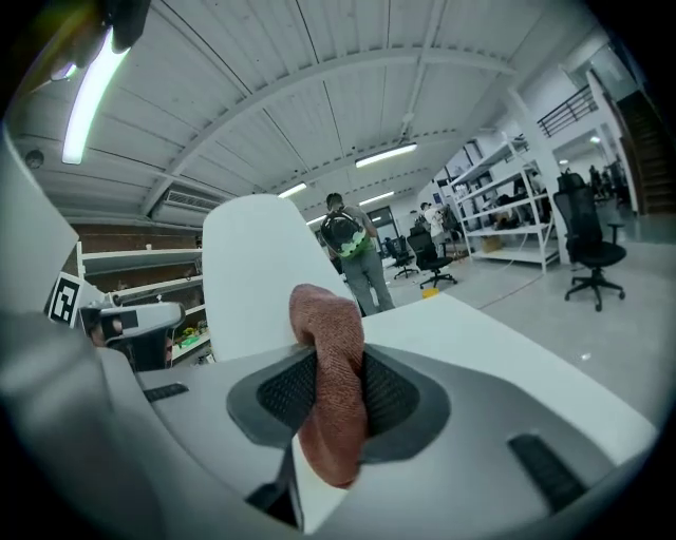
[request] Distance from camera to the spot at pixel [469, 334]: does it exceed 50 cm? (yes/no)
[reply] no
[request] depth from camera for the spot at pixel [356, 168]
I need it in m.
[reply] approx. 3.383 m
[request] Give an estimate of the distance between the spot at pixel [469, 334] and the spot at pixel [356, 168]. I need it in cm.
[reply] approx. 392.5 cm
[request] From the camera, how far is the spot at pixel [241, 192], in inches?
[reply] approx. 110.3 in
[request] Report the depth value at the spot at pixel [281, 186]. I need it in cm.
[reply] approx. 313.7 cm
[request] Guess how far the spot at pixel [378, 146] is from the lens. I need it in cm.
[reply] approx. 271.0 cm
